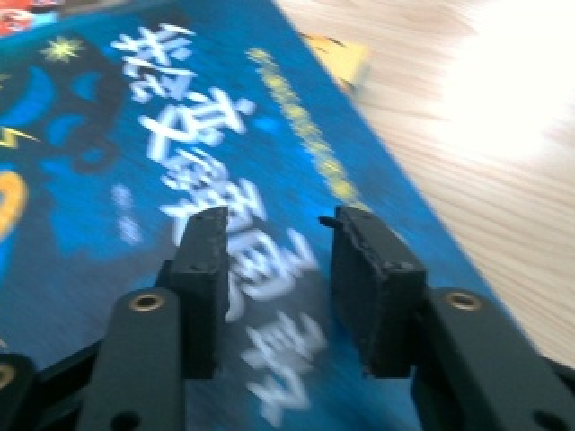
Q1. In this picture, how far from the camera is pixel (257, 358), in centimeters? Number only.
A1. 10.1

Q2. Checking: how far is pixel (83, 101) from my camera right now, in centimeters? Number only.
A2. 15.0

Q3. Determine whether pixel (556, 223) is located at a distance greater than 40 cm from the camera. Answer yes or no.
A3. No.

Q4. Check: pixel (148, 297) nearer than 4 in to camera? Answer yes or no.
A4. Yes.

